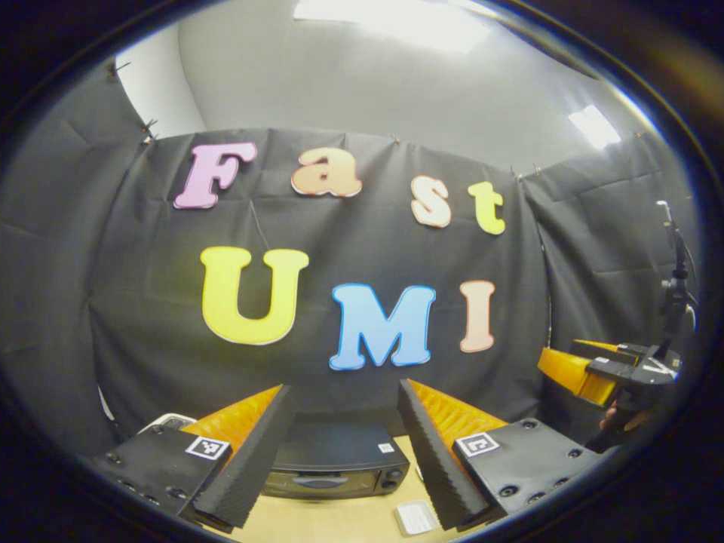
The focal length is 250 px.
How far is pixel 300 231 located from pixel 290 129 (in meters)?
0.60

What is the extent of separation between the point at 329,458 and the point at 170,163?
4.331ft

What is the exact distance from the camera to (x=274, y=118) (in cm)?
203.0

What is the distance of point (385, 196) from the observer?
903mm

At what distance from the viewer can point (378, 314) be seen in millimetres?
791

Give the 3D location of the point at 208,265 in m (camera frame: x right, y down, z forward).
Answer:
(-0.505, -0.027, 0.682)

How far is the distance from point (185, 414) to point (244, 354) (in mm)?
427

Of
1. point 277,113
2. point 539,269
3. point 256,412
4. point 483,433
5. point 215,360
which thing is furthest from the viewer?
point 277,113

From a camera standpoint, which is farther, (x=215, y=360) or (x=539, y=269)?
(x=539, y=269)

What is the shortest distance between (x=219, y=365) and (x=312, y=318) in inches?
14.36

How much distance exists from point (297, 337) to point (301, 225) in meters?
0.43

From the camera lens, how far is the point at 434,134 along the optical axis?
2.21 metres

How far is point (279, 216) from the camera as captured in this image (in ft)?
2.61

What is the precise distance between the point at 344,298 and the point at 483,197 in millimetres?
867

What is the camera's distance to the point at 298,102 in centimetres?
185.1

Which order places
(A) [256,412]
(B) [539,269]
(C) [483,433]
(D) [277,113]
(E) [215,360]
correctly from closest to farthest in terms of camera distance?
(C) [483,433] < (A) [256,412] < (E) [215,360] < (B) [539,269] < (D) [277,113]

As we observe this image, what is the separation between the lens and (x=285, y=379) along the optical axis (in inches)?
26.73

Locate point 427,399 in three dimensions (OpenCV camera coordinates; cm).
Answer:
(4.0, 8.2, 11.7)

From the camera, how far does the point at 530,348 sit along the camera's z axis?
2.456 ft

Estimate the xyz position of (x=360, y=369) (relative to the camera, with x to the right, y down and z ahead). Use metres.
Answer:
(-0.001, 0.369, 0.744)

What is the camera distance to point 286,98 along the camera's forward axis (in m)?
1.78

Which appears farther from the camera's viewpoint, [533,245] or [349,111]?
[349,111]

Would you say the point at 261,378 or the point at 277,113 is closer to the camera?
the point at 261,378
